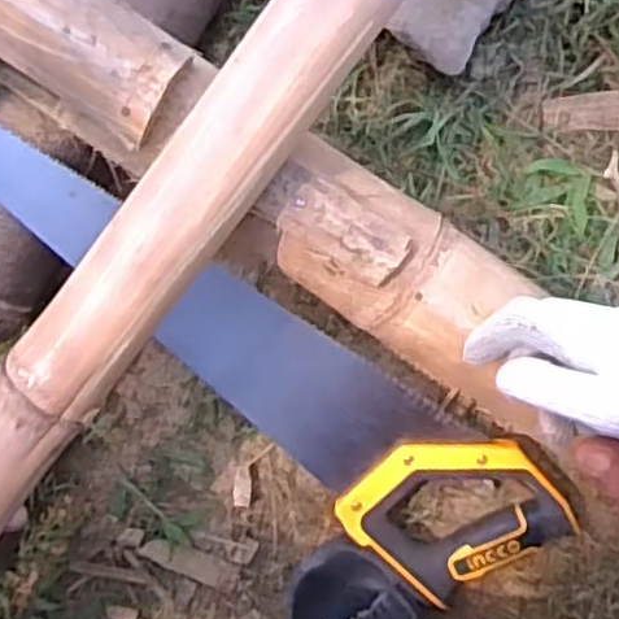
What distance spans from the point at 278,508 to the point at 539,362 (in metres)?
0.30

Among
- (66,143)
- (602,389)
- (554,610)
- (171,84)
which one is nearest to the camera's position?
(602,389)

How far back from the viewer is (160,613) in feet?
2.42

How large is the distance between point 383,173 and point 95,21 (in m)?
0.25

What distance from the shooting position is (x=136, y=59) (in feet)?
1.62

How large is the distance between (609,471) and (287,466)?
268 mm

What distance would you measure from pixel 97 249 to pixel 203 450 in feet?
0.89

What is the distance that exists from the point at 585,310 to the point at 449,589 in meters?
0.29

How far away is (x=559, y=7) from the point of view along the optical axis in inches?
23.94

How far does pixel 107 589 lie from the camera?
28.99 inches

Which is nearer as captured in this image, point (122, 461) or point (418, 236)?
point (418, 236)

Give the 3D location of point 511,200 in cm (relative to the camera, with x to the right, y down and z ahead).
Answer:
(15.5, -8.4, 63.9)

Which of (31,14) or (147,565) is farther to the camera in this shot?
(147,565)

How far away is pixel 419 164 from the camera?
63.9 cm

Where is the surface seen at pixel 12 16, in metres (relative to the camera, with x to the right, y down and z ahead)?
(-0.173, -0.171, 0.489)

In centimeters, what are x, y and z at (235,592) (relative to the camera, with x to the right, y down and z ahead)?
(-6.1, 23.4, 72.7)

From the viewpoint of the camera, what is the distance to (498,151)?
64.1 cm

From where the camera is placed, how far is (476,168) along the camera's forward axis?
63.9 centimetres

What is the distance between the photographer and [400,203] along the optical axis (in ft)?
1.78

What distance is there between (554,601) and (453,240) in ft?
1.04

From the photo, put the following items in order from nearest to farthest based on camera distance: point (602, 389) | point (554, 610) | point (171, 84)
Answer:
point (602, 389)
point (171, 84)
point (554, 610)

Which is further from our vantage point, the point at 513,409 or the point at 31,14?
the point at 513,409

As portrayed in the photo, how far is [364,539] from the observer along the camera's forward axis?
2.172 ft
